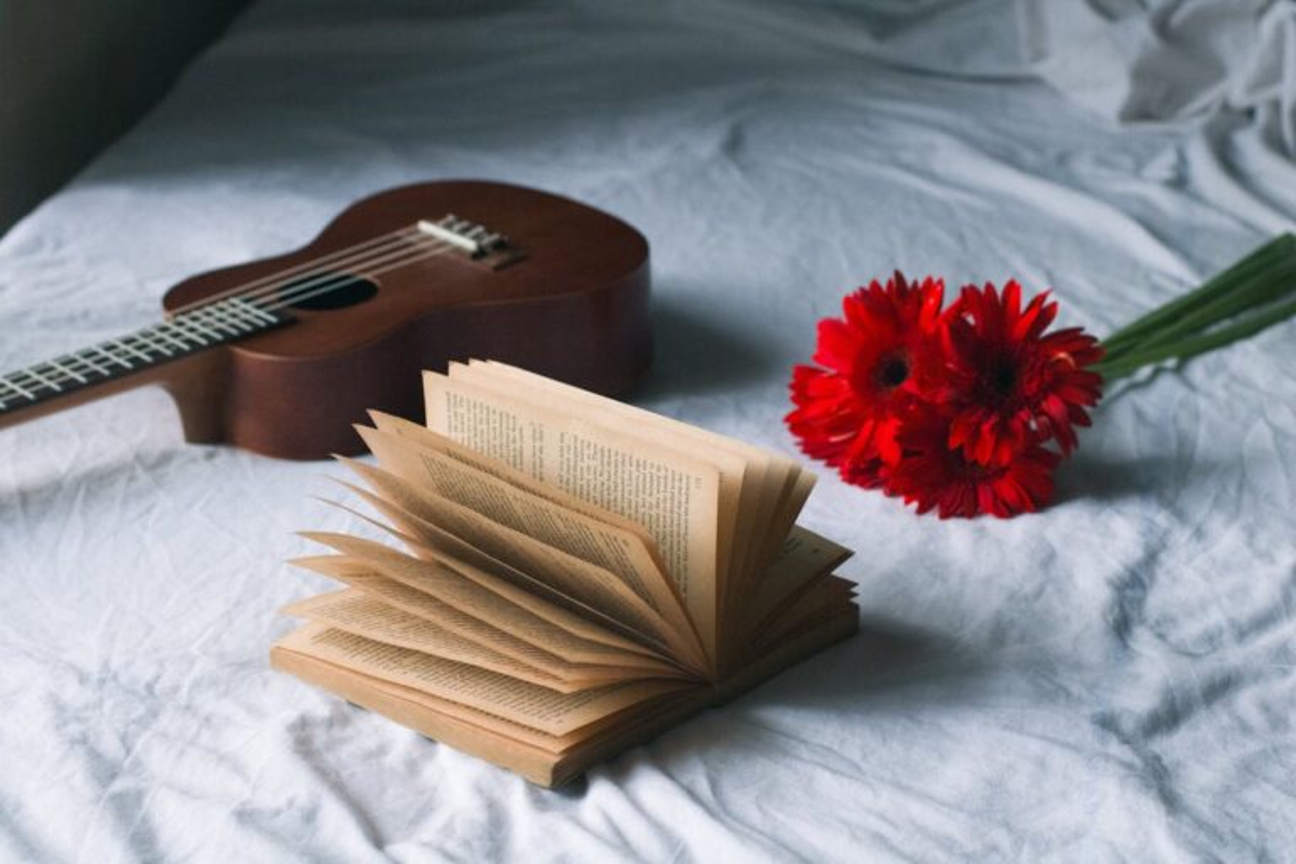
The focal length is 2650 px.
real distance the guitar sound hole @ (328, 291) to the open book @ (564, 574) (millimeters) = 317
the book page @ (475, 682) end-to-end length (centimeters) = 16.3
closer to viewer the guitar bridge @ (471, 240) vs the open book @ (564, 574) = open book
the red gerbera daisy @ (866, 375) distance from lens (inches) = 48.1
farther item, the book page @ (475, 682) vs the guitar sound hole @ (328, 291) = guitar sound hole
